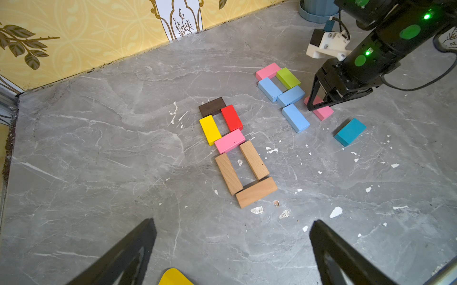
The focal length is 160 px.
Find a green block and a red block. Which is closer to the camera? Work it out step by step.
Green block: at (284, 75), depth ≈ 39.6 cm
Red block: at (229, 113), depth ≈ 35.9 cm
Compare the depths: 35.9 < 39.6
Answer: red block
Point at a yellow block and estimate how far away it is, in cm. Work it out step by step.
Position in the image: (207, 122)
Edges: (205, 116), (215, 140)
Apparent size = √((215 - 205)² + (140 - 116)²) = 26 px
Physical size ≈ 5.7 cm
Depth = focal length × physical size / apparent size = 160 × 5.7 / 26 = 35.1 cm
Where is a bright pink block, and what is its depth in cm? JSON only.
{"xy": [322, 112], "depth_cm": 34.8}
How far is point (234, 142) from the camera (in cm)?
32.8
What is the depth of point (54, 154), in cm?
35.1
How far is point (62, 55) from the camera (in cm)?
43.1
